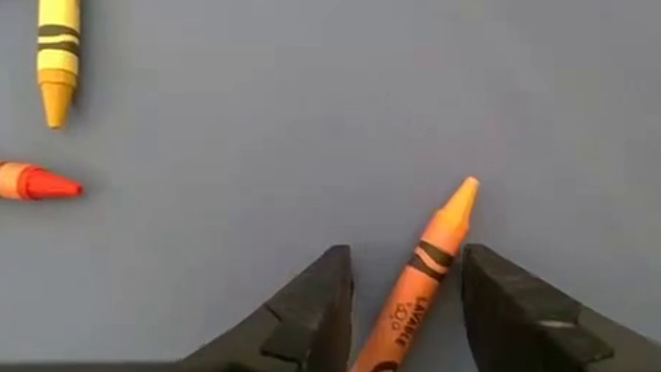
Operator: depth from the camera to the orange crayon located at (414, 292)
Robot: The depth is 4.0 in.
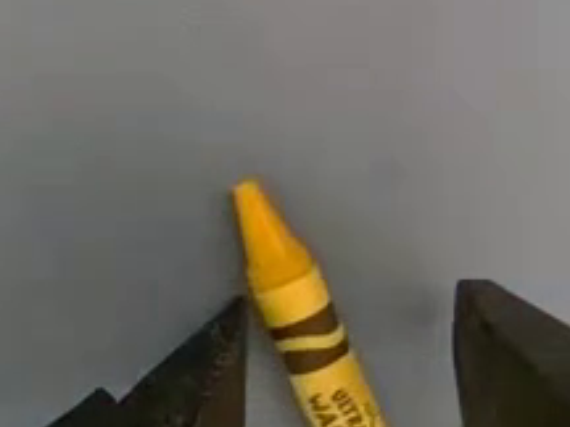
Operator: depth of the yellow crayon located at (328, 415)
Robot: The depth is 4.3 in.
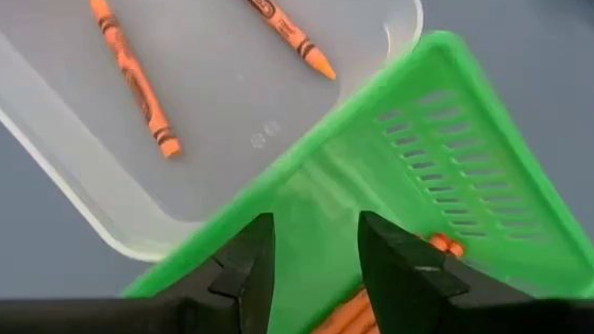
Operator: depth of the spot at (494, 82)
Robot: The depth is 7.7 in.
